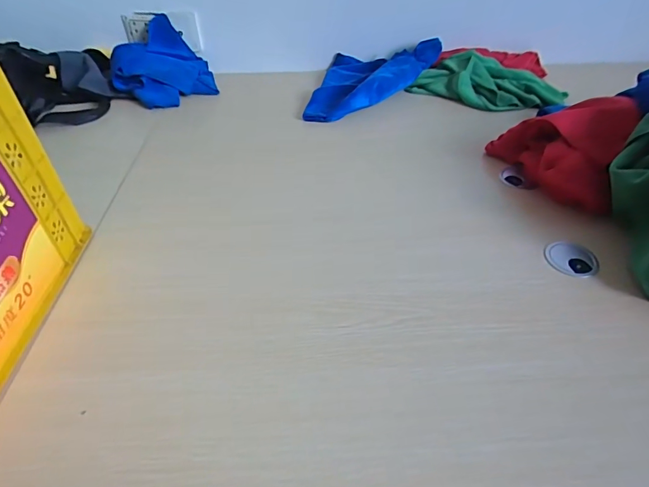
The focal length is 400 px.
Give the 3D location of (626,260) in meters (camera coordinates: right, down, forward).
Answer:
(0.427, 0.024, 0.562)

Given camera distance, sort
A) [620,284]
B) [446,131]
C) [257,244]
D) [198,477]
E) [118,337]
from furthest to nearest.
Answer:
1. [446,131]
2. [257,244]
3. [620,284]
4. [118,337]
5. [198,477]

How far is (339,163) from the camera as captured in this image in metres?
0.780

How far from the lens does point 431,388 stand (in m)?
0.432

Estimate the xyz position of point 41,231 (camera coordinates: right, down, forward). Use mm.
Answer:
(-361, -15, 507)

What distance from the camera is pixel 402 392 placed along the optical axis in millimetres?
426

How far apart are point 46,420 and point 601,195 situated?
30.72 inches

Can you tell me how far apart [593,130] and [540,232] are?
20.3 cm

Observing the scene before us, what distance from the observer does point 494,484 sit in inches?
14.45

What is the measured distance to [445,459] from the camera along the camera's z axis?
38.3 centimetres

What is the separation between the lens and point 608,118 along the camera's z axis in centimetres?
63.8

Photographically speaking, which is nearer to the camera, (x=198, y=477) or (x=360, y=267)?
(x=198, y=477)

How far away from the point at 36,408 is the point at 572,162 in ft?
2.604

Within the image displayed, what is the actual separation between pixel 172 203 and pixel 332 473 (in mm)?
545

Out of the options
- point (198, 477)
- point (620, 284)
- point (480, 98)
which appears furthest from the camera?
point (480, 98)

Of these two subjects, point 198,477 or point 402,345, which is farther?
point 402,345

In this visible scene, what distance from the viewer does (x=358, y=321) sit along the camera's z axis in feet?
1.611

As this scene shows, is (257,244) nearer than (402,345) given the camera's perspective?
No

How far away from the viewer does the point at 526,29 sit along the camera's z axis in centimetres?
154.3

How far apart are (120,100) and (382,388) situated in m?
0.924

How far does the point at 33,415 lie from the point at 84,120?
71.6 centimetres

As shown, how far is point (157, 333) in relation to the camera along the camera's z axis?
0.501 metres

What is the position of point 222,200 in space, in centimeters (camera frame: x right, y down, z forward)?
(-19.7, -8.2, 76.5)
